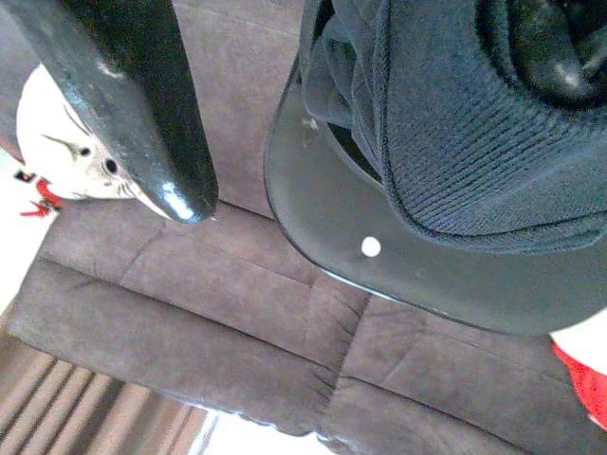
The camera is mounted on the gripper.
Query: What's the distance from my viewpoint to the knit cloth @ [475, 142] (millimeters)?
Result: 71 millimeters
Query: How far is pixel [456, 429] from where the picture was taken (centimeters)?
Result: 75.0 centimeters
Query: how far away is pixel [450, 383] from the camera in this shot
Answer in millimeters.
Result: 765 millimeters
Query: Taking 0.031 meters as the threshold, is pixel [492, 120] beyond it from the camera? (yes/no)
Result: Yes
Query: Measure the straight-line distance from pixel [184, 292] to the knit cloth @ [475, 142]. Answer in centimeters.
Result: 80.0 centimeters
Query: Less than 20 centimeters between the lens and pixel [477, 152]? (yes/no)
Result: Yes
